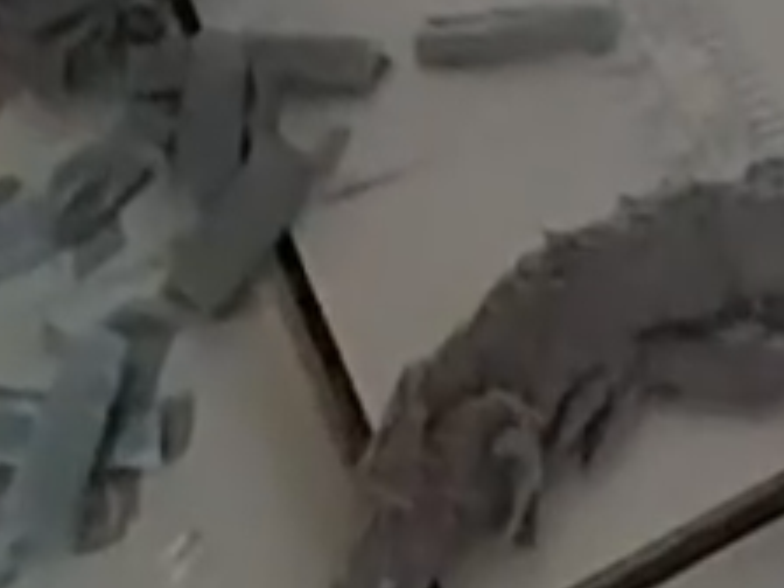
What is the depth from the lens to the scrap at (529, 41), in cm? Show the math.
Edges: (414, 48), (620, 23)
Real span across the line of sight ≈ 3.3 cm
Apparent span = sqrt((620 - 414)^2 + (48 - 23)^2) = 208 px
Focal length ≈ 2030 px
Depth = focal length * real span / apparent span = 2030 * 3.3 / 208 = 32.2 cm
